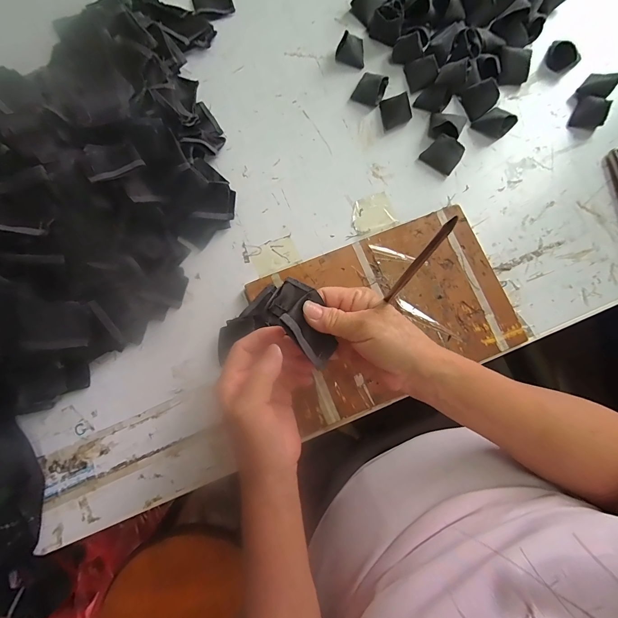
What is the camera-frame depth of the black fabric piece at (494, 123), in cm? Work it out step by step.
Edge pixels: (470, 127), (517, 119)
Real size across the line of sight: about 6.1 cm
Apparent size = sqrt((517 - 470)^2 + (127 - 119)^2) = 48 px
Focal length: about 330 px
Distance = focal length * real size / apparent size = 330 * 6.1 / 48 = 41.9 cm
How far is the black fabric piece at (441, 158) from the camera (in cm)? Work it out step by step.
Edge pixels: (454, 138), (432, 168)
Real size across the line of sight: about 4.6 cm
Apparent size = sqrt((454 - 432)^2 + (168 - 138)^2) = 37 px
Distance = focal length * real size / apparent size = 330 * 4.6 / 37 = 41.0 cm
